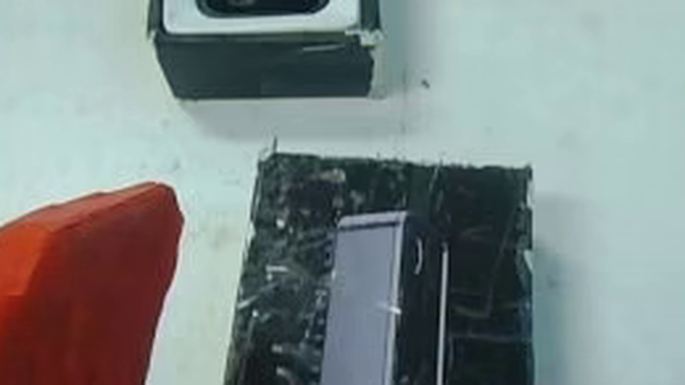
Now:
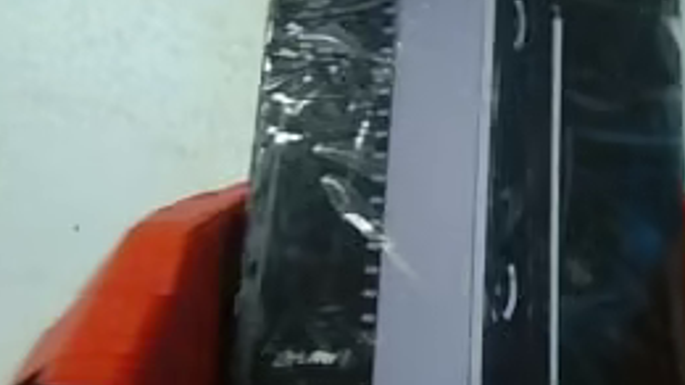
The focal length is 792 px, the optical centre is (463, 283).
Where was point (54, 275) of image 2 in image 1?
out of view
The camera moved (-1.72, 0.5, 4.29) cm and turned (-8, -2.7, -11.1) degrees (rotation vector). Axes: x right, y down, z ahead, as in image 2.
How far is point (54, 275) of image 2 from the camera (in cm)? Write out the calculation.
In image 1: out of view, so can't triangulate
Depth ≈ 11.9 cm
